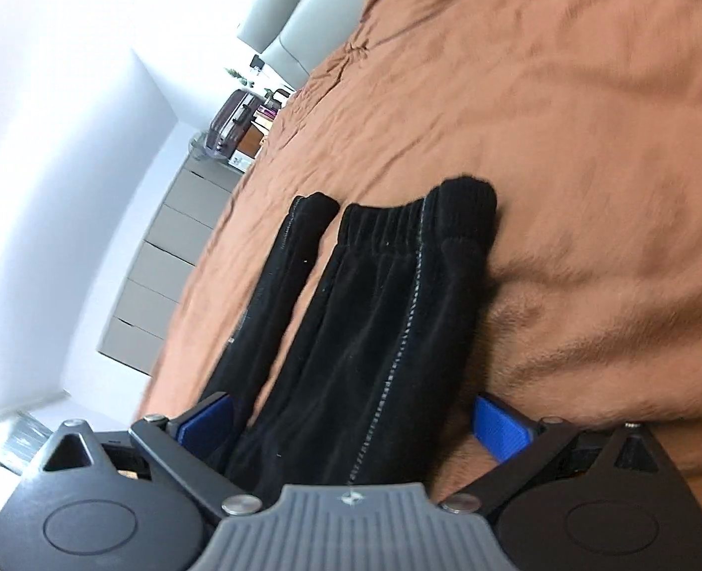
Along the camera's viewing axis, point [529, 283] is 0.11 m out.
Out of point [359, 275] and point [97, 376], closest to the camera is point [359, 275].
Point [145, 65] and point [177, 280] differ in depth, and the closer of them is point [145, 65].
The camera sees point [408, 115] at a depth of 0.30 m.
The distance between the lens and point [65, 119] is 1.83 m.
